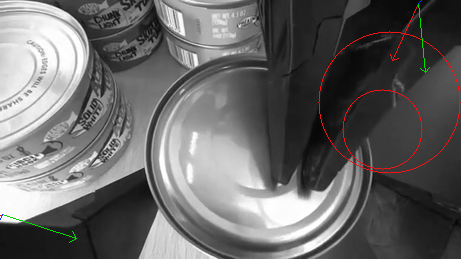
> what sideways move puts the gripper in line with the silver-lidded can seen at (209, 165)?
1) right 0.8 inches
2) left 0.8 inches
2
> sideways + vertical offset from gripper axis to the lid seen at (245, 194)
left 0.2 inches; down 0.3 inches
